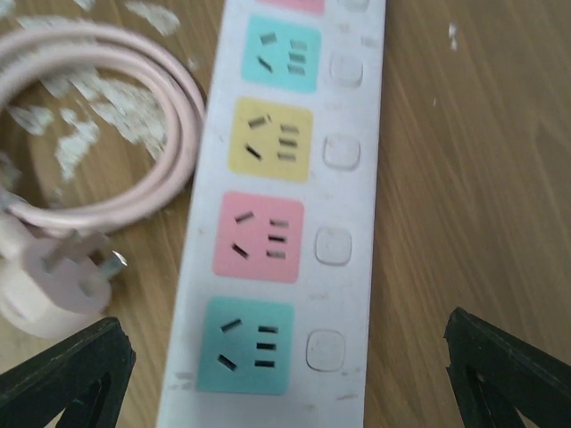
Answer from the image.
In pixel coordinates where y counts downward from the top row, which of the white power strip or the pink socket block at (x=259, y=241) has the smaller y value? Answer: the pink socket block
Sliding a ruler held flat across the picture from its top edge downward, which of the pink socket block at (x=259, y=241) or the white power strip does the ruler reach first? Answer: the pink socket block
